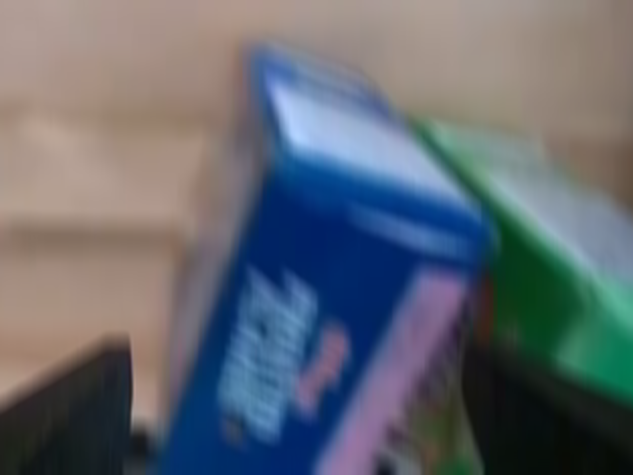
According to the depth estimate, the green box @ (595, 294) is 12.6 cm from the camera.
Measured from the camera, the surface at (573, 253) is 13.7 cm away.
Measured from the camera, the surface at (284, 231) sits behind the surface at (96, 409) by 3.5 cm.
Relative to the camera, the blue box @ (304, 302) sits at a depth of 12.2 cm.
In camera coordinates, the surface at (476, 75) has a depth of 22.9 cm.
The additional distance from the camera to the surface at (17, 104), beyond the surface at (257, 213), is 9.9 cm.
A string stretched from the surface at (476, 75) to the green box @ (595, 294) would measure 12.2 cm.
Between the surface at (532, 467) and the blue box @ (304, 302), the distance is 4.9 cm.
